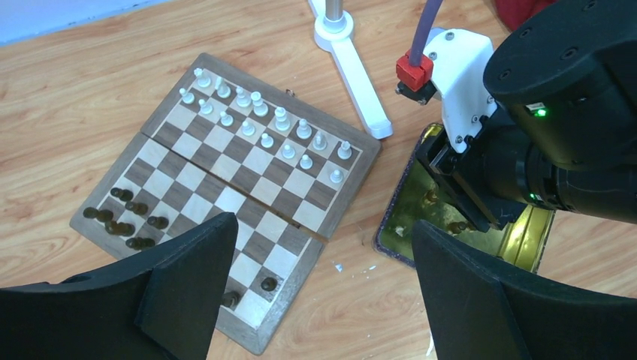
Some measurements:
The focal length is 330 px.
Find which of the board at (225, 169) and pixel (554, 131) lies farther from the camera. My answer is the board at (225, 169).
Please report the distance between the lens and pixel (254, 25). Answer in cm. Looks like 50.1 centimetres.
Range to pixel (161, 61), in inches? The depth is 19.1 inches.
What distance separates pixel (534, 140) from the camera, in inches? Around 6.4 inches.
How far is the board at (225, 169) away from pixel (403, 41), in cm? It's about 32.3 centimetres.
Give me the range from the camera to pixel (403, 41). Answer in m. Close to 0.489 metres.
